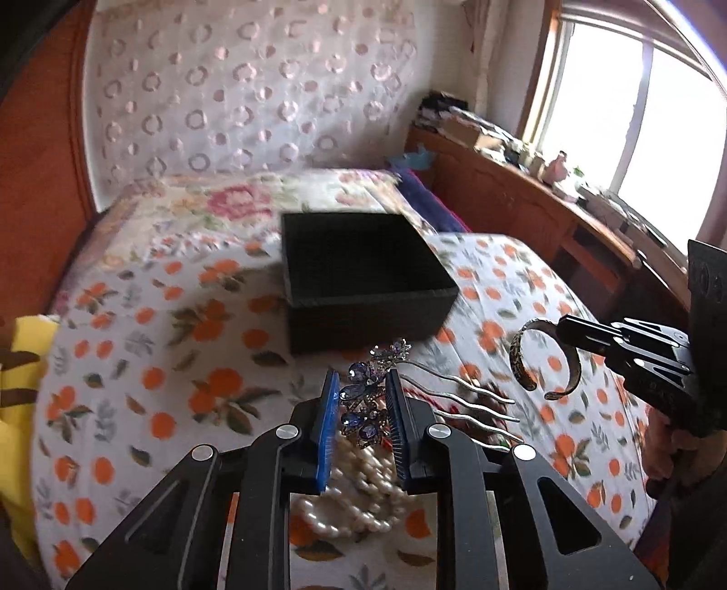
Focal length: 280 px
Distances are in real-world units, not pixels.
- Pixel [284, 102] is how far from pixel [337, 243]? Roughly is fine.
- around 1.9 m
- Please tell me the depth of pixel [544, 131] as seen from the camera. Roughly is fine.
- around 1.4 m
- what depth is pixel [511, 409] at
Roughly is fine.
- around 0.2 m
- At what distance from the camera does pixel [282, 90] appear? Roughly is fine.
- around 1.4 m
- Which has the larger depth value, pixel [284, 102] or pixel [270, 316]?
- pixel [284, 102]
- How much farther off is pixel [236, 84] than pixel [337, 243]? Roughly is fine.
- around 0.9 m
